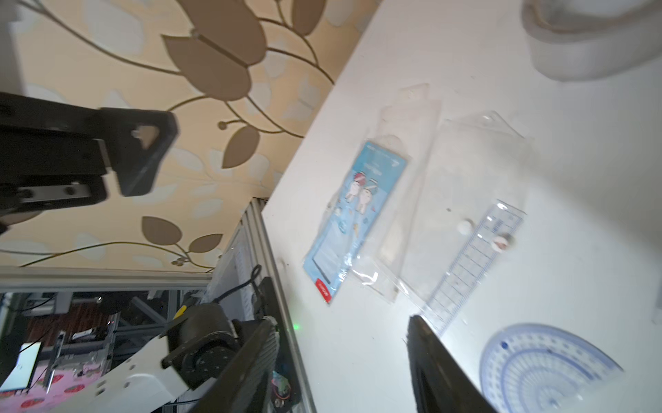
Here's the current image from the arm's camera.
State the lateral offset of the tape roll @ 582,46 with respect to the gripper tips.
Right 17.8 centimetres.

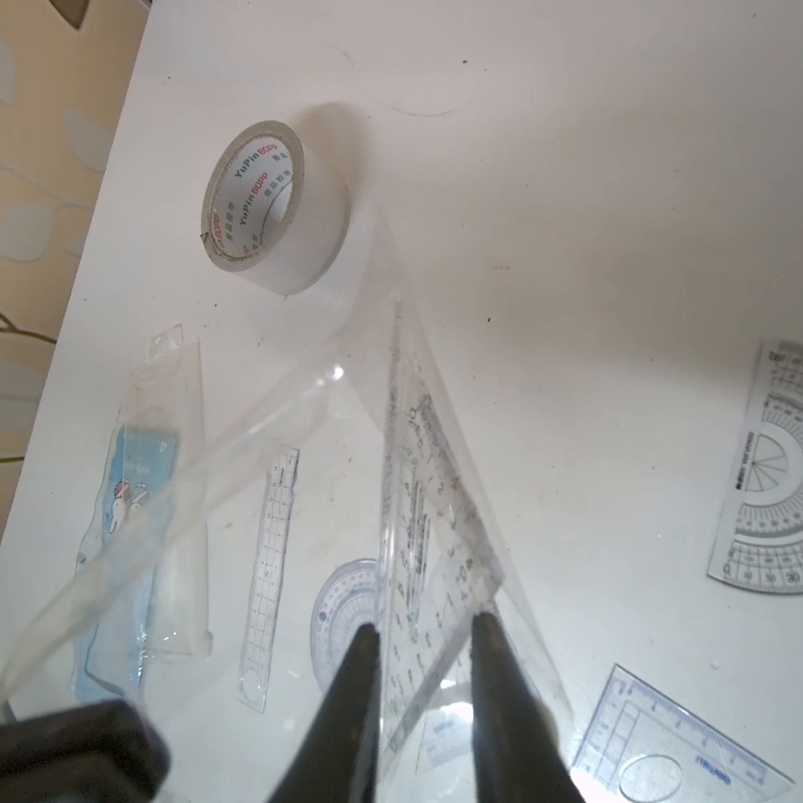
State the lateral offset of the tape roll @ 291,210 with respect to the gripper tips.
Left 7.9 centimetres.

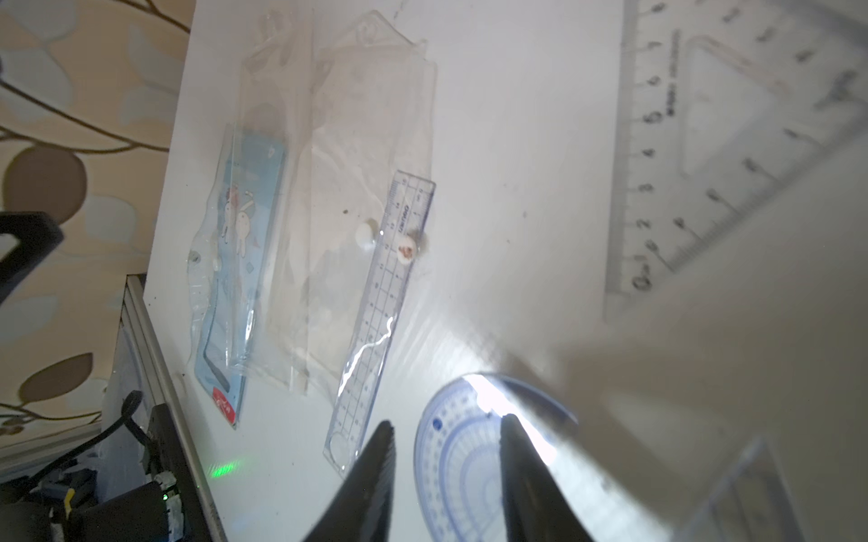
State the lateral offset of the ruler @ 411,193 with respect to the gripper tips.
Left 1.5 centimetres.

